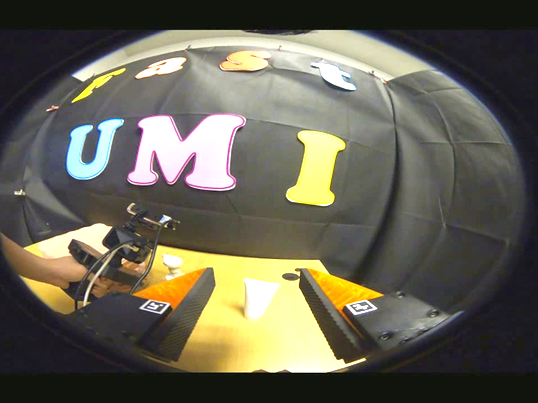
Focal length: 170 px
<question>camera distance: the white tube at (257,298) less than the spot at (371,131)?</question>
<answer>Yes</answer>
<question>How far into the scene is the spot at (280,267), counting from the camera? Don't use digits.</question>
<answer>Fifty-six centimetres</answer>
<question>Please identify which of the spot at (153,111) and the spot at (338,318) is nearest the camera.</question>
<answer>The spot at (338,318)</answer>
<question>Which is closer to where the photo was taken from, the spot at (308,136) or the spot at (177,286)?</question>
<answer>The spot at (177,286)</answer>
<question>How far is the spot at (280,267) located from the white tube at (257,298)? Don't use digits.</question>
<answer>Thirty-one centimetres</answer>
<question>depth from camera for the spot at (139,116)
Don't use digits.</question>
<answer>Thirty-seven centimetres</answer>
